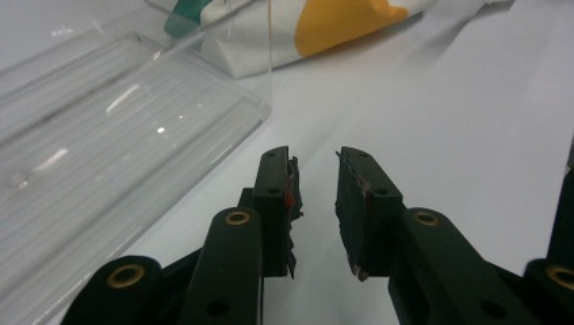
The depth of the spot at (302, 304) is 13.4 cm.
The z-distance from the camera to the spot at (456, 81) is 22.8 cm.
Measured from the camera, the spot at (368, 68) is 23.4 cm away.
The spot at (115, 172) sits 17.0 cm from the camera.
Between the spot at (274, 62) and the spot at (267, 145), the object deeper in the scene is the spot at (274, 62).
As far as I can tell, the spot at (381, 160) is 18.2 cm from the camera.
